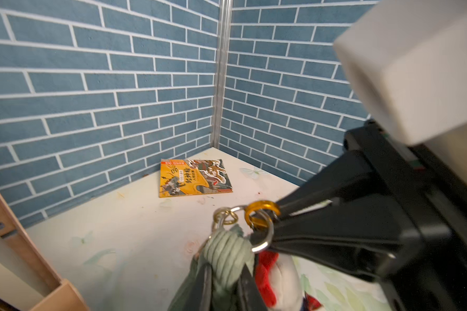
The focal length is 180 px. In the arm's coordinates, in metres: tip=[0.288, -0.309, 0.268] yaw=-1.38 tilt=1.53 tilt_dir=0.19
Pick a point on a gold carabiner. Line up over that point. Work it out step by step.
Gold carabiner: at (259, 204)
Spot straight below the gripper: (223, 265)
Gap right in the picture ≈ 0.023 m
Gap up in the picture ≈ 0.033 m
Picture right, in the arm's axes = (cos(yaw), sin(yaw)) = (cos(-1.38), sin(-1.38)) = (0.190, -0.982)
Picture up, in the arm's axes = (-sin(yaw), cos(yaw)) = (0.982, 0.190)
Move = gap right × picture right + gap up × picture up = 0.023 × (0.190, -0.982) + 0.033 × (0.982, 0.190) = (0.037, -0.016) m
New position = tip + move = (0.288, -0.309) + (0.037, -0.016) = (0.325, -0.325) m
Length of the move = √(0.037² + (-0.016)²) = 0.040 m
Lined up before moving (within 0.02 m)? 0.040 ≥ 0.02, so no
